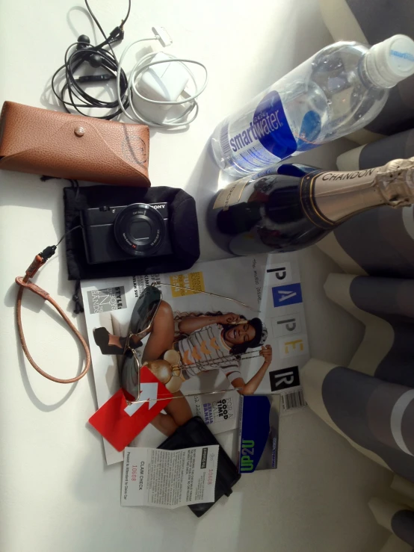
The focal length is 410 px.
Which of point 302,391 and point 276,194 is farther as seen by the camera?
point 302,391

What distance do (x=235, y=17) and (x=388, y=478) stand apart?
0.94 m

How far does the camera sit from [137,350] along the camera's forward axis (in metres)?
0.64

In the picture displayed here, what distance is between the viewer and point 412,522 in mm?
727

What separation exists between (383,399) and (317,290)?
0.26 m

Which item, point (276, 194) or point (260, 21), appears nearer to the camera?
point (276, 194)

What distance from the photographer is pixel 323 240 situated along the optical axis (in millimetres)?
775

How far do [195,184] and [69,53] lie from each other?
28 centimetres

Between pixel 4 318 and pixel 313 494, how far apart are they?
640 mm

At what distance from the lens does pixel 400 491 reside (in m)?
0.81

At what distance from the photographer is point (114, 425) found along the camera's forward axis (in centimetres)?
66

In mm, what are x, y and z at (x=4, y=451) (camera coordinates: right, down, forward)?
(-300, 261, 616)

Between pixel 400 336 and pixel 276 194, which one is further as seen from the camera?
pixel 400 336

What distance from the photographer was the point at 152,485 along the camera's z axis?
68cm

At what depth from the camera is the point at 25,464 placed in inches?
24.5

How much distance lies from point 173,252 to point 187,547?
501 millimetres

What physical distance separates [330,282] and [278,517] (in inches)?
17.5

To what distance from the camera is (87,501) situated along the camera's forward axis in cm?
65

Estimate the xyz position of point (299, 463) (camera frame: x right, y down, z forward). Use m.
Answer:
(0.17, 0.35, 0.78)

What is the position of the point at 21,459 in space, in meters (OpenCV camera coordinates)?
(-0.28, 0.27, 0.62)

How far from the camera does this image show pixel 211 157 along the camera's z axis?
2.41 ft
